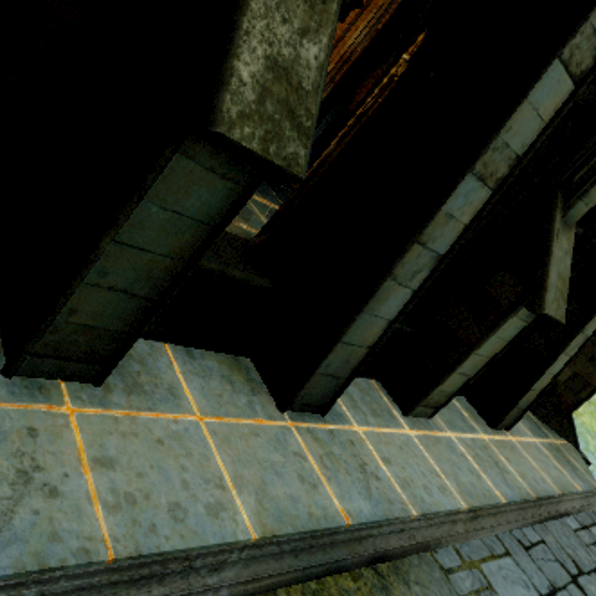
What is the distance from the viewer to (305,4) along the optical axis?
9.84ft

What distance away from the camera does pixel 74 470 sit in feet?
10.8

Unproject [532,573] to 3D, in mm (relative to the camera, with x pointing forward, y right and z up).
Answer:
(7277, 2547, -2996)

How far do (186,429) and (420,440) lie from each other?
144 inches

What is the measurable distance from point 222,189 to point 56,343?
4.53 ft

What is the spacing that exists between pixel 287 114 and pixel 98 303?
5.17 ft

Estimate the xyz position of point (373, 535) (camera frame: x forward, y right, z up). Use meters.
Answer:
(5.23, 0.58, -1.93)

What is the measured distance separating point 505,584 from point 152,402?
4.50 metres

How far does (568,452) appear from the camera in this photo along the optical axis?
1145 cm

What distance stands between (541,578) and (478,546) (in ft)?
3.58

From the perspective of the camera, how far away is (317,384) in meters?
5.49

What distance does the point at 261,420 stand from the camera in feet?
16.6

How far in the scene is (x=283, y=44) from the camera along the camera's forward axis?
9.53 ft

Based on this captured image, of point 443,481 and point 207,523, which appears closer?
point 207,523

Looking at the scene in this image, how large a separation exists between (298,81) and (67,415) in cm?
242

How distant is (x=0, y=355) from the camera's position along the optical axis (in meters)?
3.48

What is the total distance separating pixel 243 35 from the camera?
8.78 feet

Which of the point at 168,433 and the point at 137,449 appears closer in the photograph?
the point at 137,449

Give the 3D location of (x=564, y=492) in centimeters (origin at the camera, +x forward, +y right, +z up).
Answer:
(942, 382, -274)

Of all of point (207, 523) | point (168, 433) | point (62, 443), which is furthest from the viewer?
point (168, 433)

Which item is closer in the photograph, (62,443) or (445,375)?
(62,443)

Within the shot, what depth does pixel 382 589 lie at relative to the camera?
506 cm

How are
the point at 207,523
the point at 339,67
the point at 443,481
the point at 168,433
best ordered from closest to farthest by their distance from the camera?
1. the point at 207,523
2. the point at 168,433
3. the point at 443,481
4. the point at 339,67
